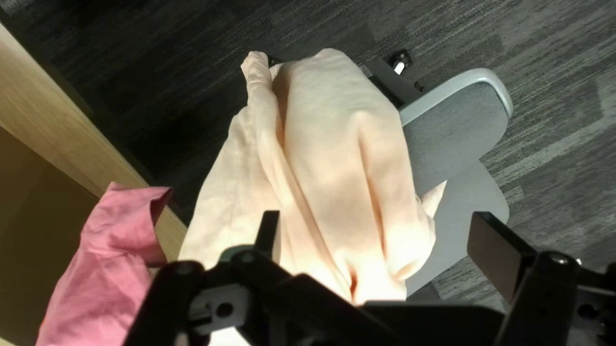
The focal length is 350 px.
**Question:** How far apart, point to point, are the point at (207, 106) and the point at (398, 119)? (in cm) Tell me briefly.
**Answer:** About 125.4 cm, straight-line.

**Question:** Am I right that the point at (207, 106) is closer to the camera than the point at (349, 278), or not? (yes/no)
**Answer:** no

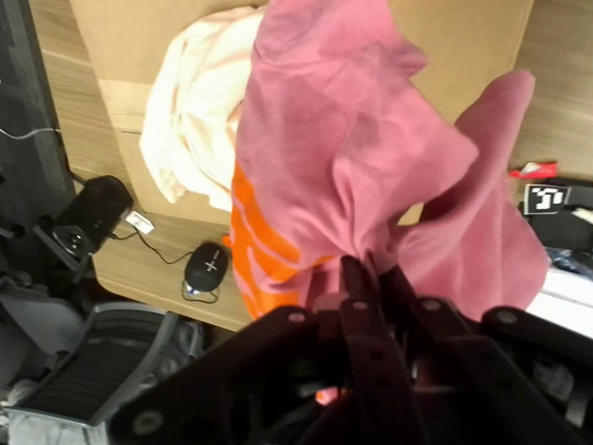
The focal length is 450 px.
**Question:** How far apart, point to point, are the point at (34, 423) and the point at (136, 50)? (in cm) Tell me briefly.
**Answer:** About 147.1 cm, straight-line.

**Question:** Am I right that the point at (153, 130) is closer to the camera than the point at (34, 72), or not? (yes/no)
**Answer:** yes

